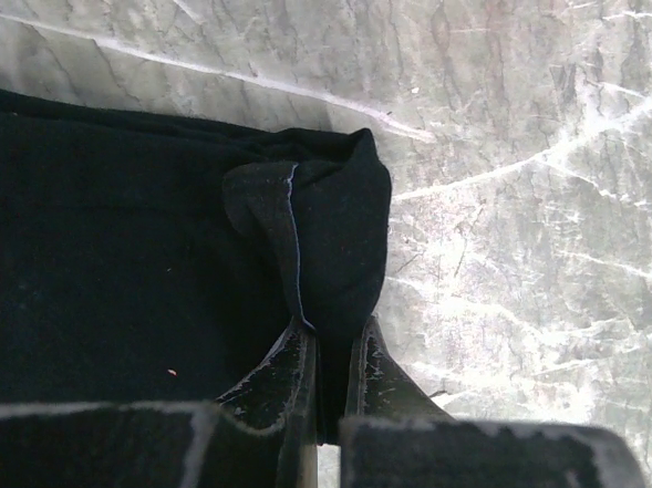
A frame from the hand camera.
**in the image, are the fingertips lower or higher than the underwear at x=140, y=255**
lower

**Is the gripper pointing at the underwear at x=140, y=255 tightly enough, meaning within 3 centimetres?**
no

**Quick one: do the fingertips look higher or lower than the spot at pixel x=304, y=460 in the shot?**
higher

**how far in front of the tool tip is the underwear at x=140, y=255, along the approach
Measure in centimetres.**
0.5

